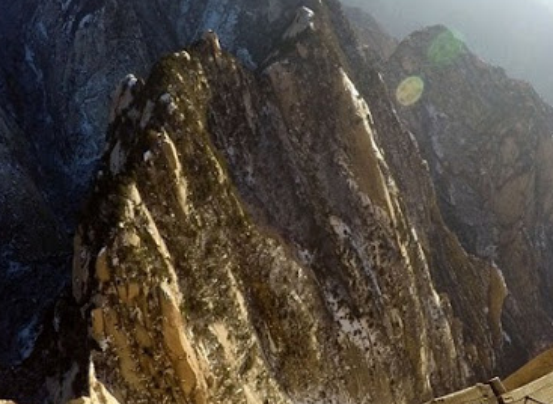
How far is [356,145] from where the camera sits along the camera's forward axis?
29.3 metres

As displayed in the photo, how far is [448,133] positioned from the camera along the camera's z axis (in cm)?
5499

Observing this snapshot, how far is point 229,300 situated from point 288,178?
30.4 feet

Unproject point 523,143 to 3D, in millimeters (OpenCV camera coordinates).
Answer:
(24445, -5652, 52952)

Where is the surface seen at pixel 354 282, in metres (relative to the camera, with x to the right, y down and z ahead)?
(3.89, 4.01, 26.09)

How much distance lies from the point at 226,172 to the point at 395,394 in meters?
13.3

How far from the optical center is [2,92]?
48280 mm

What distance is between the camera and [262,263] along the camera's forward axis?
22.8 m

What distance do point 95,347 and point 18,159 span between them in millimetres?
32167

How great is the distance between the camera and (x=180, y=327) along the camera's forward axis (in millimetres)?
17117

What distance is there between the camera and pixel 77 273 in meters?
18.4

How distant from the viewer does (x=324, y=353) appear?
23169mm

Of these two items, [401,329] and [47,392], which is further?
[401,329]

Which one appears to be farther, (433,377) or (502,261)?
(502,261)

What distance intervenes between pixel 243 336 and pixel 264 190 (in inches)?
340

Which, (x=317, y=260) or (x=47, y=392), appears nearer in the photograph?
(x=47, y=392)

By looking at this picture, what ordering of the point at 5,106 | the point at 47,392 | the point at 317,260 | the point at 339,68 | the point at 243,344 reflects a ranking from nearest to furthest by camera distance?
the point at 47,392
the point at 243,344
the point at 317,260
the point at 339,68
the point at 5,106

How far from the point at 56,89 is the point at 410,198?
3298 centimetres

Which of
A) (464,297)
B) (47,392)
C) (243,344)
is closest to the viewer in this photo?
(47,392)

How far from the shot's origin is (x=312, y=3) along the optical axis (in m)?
39.4

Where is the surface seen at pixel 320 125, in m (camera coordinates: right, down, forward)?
(2.41, -4.11, 29.57)

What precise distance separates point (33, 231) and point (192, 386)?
1083 inches

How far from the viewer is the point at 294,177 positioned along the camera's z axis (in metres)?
27.7
